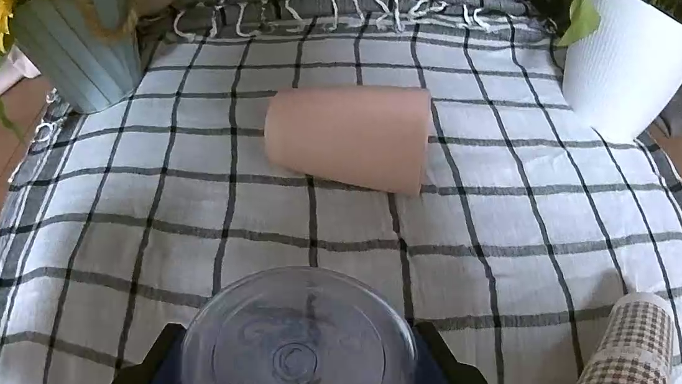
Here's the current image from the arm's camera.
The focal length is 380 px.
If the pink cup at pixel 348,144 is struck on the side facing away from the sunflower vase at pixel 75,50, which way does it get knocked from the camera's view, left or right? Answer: left
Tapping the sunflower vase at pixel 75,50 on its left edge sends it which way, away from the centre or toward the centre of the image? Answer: toward the centre
